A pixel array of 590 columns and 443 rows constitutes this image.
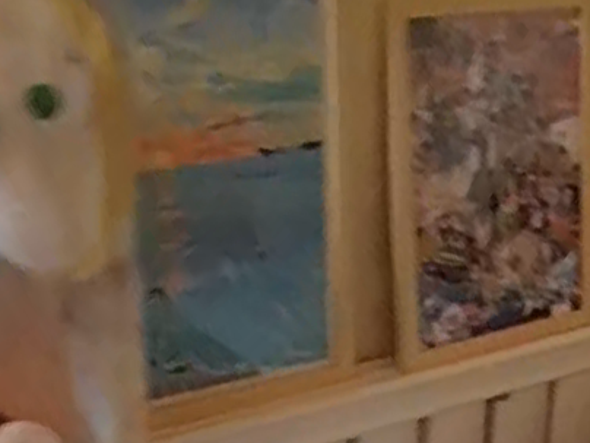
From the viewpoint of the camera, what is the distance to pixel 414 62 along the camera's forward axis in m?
1.023

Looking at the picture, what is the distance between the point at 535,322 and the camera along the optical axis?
1139 mm

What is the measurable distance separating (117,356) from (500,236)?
2.034 feet

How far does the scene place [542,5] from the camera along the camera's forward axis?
1108mm

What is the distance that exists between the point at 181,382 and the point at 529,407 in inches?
18.77

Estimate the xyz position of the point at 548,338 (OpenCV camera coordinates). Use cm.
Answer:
(31.2, 14.4, 115.1)

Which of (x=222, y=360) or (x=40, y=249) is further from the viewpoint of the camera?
(x=222, y=360)

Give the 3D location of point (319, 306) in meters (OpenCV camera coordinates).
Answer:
(0.027, 0.094, 1.021)

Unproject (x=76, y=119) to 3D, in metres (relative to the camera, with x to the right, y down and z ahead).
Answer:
(-0.121, -0.057, 0.503)

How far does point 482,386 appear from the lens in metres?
1.107

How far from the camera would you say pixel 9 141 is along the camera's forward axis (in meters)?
0.473

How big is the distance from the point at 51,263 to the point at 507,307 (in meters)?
0.704

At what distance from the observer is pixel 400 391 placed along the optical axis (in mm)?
1054

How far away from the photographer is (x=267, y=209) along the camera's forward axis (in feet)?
3.156

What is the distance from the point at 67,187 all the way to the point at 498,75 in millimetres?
684

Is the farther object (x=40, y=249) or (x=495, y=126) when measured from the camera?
(x=495, y=126)

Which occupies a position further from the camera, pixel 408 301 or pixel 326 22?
pixel 408 301

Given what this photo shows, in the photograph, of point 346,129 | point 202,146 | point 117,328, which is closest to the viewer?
point 117,328

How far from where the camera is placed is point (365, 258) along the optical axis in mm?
1017

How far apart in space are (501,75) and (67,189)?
68.7 centimetres

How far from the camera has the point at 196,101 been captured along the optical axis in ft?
2.913

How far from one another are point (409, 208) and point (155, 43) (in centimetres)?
34.3

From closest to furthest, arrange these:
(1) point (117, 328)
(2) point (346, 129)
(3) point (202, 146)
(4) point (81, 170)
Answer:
1. (4) point (81, 170)
2. (1) point (117, 328)
3. (3) point (202, 146)
4. (2) point (346, 129)
